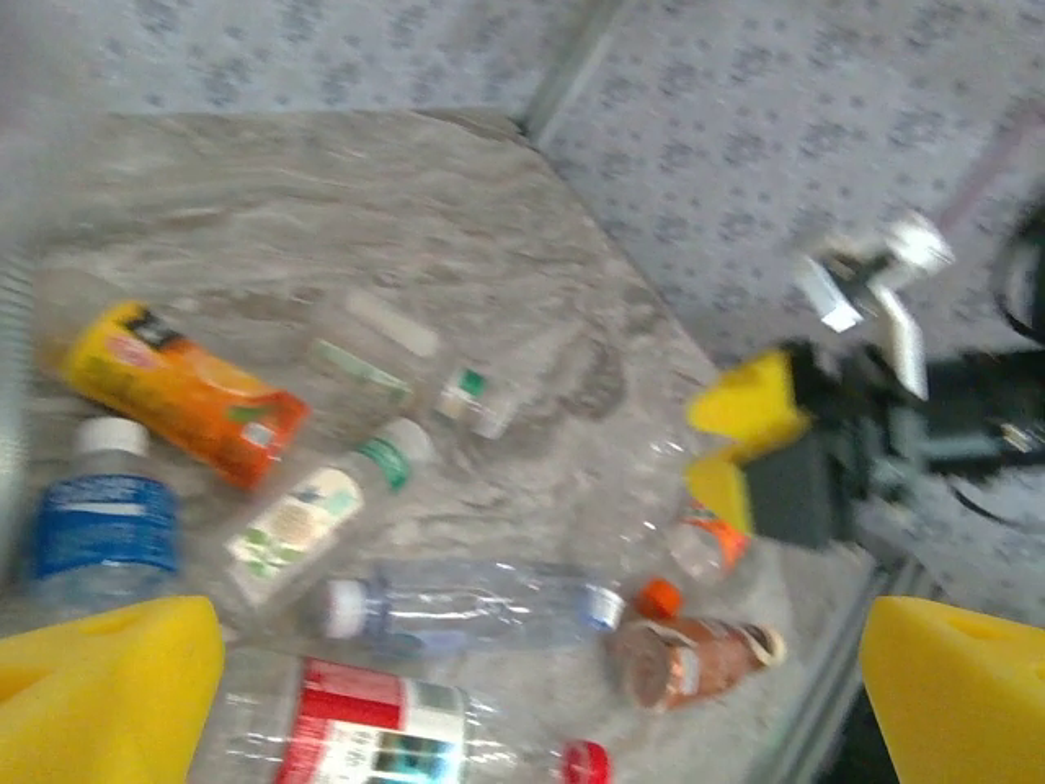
How broad is the orange-label bottle @ [128, 363]? (in centimetres) Just the number.
=> 5.4
how big is the orange-label bottle @ [128, 363] lengthwise
(in centimetres) Just the number.
=> 12.4
Work out whether the green label @ [386, 456] or the orange-label bottle @ [128, 363] is the more distant one.
=> green label
How far from the orange-label bottle @ [128, 363] is the green label @ [386, 456]? (in centimetres) Just the number.
=> 15.5
